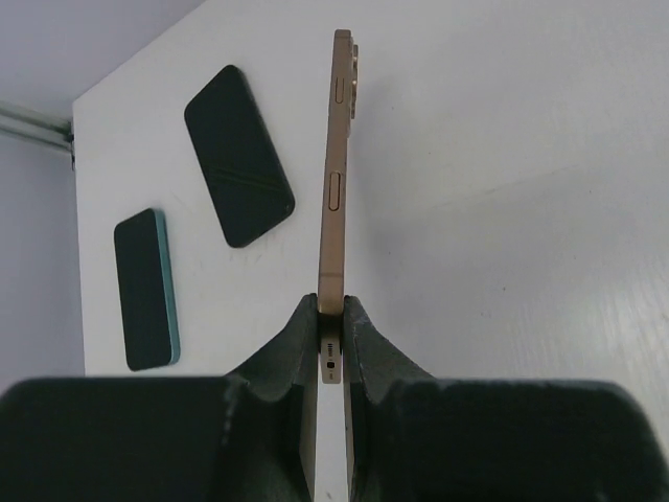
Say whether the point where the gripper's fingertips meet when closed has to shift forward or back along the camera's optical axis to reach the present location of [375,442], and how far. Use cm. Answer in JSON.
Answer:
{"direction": "back", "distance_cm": 9.9}

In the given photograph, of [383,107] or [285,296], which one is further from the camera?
[285,296]

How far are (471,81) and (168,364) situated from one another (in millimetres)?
322

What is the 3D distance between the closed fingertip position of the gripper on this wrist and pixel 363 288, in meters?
0.12

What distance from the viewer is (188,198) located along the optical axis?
1.211 ft

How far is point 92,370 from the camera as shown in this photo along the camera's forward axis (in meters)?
0.42

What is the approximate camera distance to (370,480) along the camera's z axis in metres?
0.06

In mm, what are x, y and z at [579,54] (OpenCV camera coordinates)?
(129, -107, 215)

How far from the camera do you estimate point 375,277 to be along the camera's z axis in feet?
0.87

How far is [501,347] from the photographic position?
0.22 meters

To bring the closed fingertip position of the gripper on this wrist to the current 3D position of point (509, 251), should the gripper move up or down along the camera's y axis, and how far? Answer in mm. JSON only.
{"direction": "up", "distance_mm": 20}

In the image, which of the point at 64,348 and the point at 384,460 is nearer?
the point at 384,460

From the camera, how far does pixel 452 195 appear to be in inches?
9.63

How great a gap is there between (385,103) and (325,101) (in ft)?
0.16

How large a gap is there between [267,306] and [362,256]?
0.09 m

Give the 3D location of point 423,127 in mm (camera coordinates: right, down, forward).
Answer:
(55, -82, 258)

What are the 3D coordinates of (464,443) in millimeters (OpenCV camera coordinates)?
(10, 14, 31)

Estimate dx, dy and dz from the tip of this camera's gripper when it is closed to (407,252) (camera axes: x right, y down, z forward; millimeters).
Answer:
(45, -20, 107)

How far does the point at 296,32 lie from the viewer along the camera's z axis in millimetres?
319

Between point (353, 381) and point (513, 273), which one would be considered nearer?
point (353, 381)

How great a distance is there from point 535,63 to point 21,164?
1.822ft

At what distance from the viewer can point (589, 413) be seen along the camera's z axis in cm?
3.3

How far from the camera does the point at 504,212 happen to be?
22.8 cm

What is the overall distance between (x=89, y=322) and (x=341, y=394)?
31.6 cm

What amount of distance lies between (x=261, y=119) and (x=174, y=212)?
125 mm

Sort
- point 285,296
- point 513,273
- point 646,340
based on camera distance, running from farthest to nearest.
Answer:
point 285,296 > point 513,273 > point 646,340

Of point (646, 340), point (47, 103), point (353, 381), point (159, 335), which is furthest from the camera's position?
point (47, 103)
